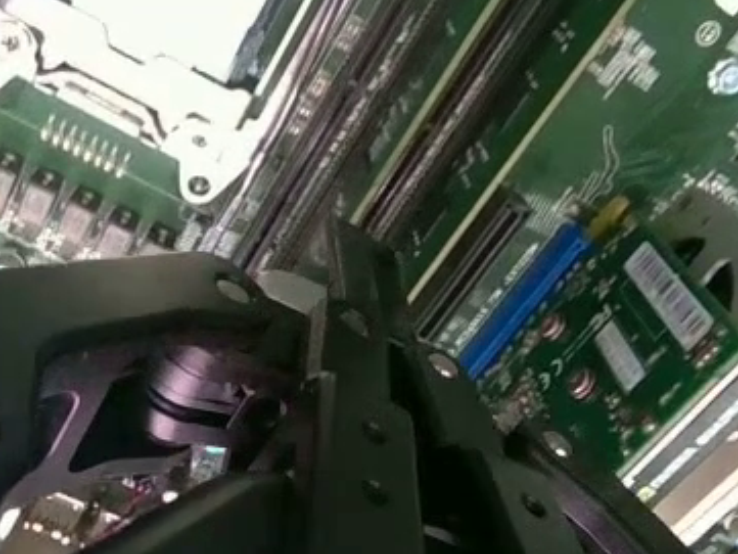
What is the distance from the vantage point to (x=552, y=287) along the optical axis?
0.20 metres

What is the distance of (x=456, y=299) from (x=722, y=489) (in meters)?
0.10

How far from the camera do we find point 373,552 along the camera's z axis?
76 millimetres

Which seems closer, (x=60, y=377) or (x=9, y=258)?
(x=60, y=377)

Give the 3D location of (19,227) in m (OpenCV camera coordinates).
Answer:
(-0.089, -0.013, 0.199)

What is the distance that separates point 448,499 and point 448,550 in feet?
0.04

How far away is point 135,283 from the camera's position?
10.5 cm

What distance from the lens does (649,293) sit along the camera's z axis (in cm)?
17.0

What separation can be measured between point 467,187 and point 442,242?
0.01 metres

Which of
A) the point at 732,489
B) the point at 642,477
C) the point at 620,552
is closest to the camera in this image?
the point at 620,552

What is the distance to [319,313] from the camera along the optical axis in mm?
131

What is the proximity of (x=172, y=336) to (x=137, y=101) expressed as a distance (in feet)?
0.31

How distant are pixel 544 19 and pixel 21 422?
14.4 cm

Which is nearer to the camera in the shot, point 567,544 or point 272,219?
point 567,544

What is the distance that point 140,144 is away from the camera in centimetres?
19.1

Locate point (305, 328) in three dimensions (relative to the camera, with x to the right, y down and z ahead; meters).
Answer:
(-0.010, 0.008, 0.130)

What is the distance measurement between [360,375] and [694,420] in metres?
0.07

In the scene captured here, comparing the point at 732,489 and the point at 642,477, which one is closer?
the point at 642,477

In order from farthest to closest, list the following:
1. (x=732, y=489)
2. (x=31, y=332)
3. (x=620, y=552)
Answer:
1. (x=732, y=489)
2. (x=620, y=552)
3. (x=31, y=332)

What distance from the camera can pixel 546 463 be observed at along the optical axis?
0.12m

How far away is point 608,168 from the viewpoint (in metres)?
0.20

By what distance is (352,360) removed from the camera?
0.12 metres

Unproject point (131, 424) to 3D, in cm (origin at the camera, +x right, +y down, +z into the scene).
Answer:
(-3.2, 2.0, 10.7)
